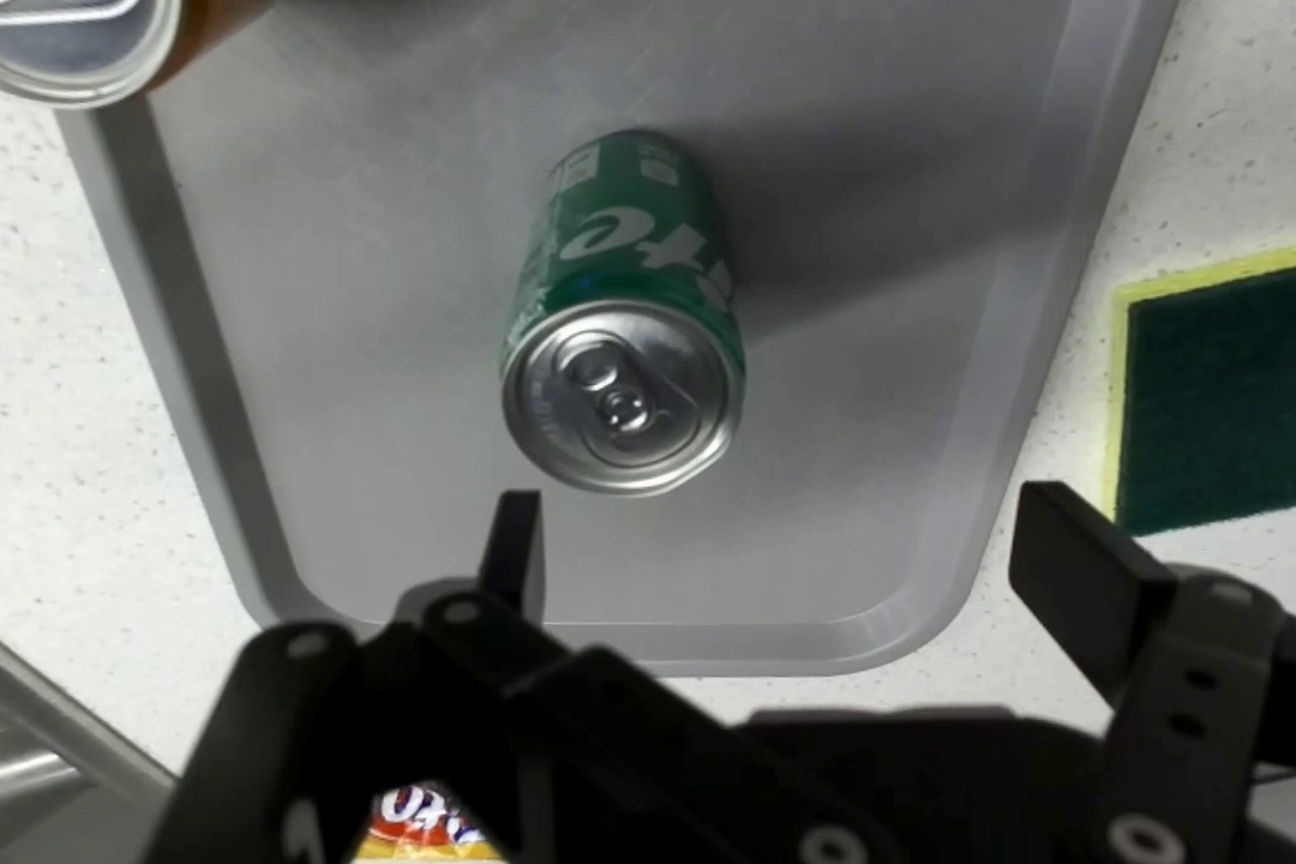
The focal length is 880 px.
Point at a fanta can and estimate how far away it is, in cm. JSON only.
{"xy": [78, 48], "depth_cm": 15.2}
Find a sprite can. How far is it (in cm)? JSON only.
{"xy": [636, 264], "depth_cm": 19.1}
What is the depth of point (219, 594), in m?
0.393
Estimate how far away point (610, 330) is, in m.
0.186
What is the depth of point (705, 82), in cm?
25.7
